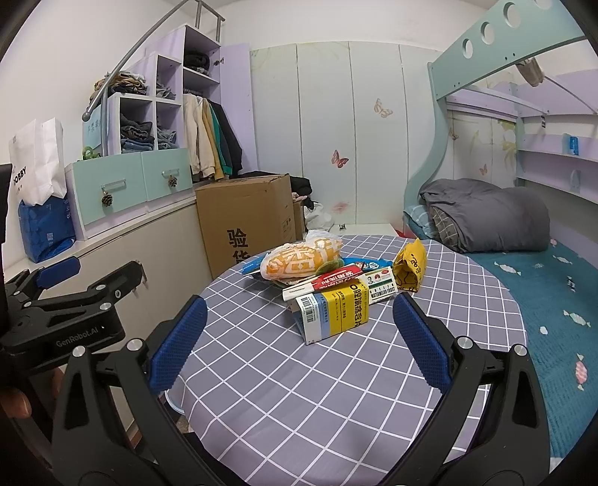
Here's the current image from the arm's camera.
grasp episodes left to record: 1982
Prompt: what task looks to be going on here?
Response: A gripper is being set up to pick up or sort the packages piled on the table.

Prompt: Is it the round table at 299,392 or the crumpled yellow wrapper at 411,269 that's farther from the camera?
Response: The crumpled yellow wrapper.

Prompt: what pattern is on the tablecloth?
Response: white grid lines on grey

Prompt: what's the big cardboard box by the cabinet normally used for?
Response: packing and shipping things

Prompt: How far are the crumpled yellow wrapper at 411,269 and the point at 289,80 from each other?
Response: Around 166.3 cm.

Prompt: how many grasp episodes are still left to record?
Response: 1982 episodes

